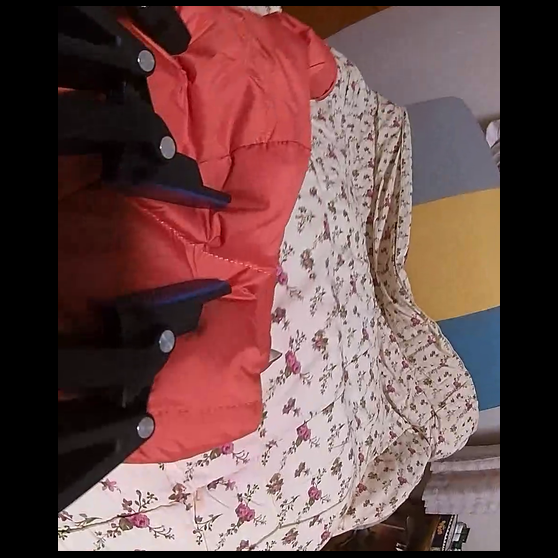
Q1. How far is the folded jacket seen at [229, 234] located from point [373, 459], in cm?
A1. 79.7

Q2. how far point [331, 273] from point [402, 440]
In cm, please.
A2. 67.6

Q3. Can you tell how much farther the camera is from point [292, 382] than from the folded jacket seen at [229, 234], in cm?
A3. 18.3

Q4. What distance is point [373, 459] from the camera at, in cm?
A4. 65.4

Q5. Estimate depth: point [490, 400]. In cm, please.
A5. 75.8

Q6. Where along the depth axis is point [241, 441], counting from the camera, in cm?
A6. 23.7

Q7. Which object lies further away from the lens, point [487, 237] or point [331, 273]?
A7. point [487, 237]

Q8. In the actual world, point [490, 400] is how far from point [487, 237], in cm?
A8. 57.2

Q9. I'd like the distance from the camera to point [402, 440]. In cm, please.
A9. 72.6

